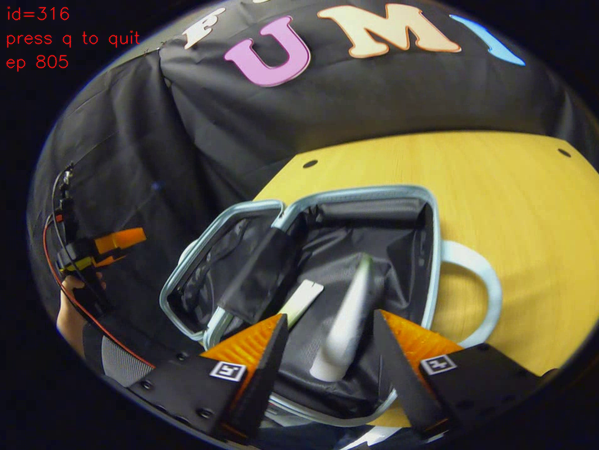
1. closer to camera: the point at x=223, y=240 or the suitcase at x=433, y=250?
the suitcase at x=433, y=250
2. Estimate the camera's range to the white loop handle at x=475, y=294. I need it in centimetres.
roughly 15.6 cm
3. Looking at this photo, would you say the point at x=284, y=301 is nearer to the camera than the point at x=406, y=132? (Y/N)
Y
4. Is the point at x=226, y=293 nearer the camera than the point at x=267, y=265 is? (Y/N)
Y
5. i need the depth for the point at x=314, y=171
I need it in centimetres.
roughly 57.3 cm
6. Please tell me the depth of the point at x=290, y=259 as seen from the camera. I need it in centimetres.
roughly 30.4 cm
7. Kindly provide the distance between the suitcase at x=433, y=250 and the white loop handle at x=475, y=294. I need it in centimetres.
roughly 10.1 cm
